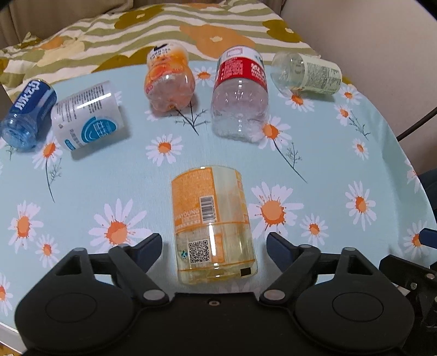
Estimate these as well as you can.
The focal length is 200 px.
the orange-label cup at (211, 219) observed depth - 128mm
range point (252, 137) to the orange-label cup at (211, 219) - 137mm
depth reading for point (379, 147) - 259mm
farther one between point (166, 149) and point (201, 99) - point (201, 99)
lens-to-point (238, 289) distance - 165mm
